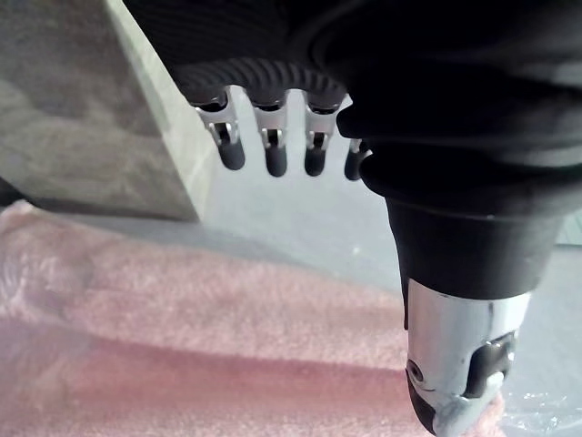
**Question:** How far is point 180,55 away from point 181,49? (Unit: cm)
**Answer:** 0.3

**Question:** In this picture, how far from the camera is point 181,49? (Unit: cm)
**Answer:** 7.5

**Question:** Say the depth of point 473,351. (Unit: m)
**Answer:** 0.069

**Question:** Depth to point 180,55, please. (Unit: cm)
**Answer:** 7.7

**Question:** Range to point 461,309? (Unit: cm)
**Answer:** 6.4

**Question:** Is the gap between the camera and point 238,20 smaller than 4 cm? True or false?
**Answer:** false

